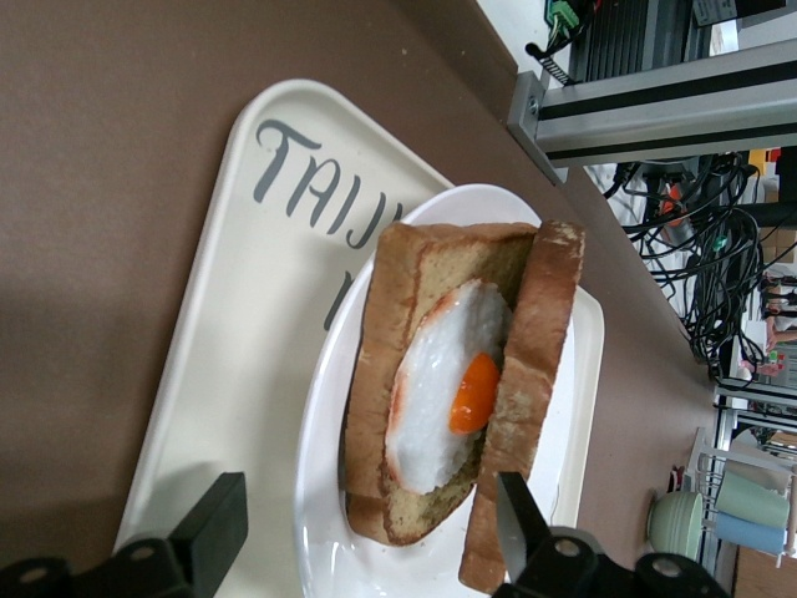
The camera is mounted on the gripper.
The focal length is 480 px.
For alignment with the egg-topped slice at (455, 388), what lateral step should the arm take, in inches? Right by 1.2in.
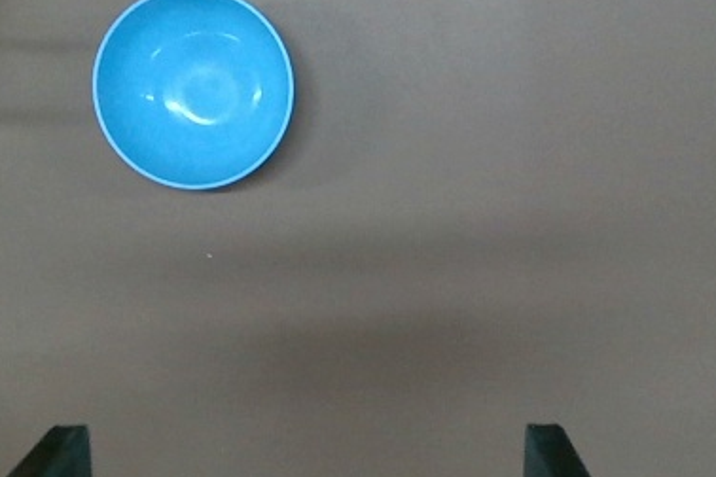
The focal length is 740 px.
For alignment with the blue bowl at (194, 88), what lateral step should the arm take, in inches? Left by 4.3in.
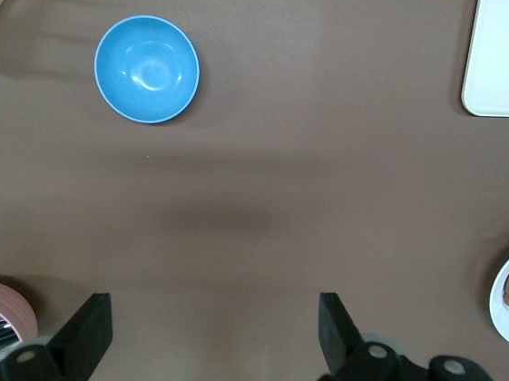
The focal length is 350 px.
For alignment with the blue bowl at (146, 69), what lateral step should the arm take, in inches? Left by 4.7in.
